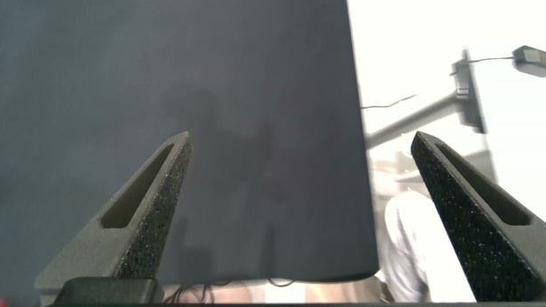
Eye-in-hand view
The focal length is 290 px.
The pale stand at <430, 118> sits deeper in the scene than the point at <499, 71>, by 16 centimeters.
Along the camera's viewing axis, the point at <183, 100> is 35 centimeters out.
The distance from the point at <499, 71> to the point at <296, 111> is 52 centimeters.
